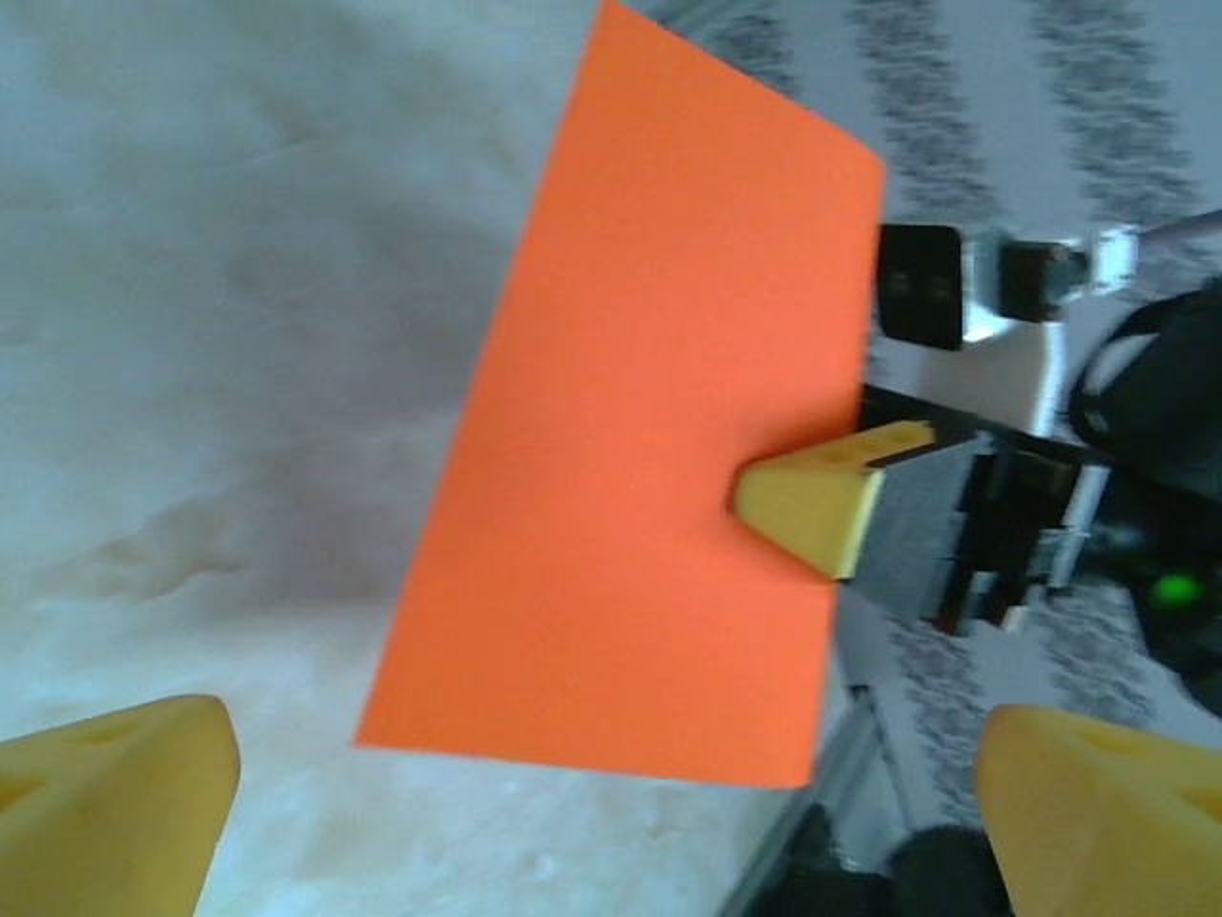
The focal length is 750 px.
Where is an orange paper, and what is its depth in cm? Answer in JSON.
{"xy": [596, 621], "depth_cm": 19.4}
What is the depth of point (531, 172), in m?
0.49
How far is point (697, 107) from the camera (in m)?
0.20
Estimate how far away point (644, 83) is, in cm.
19.2
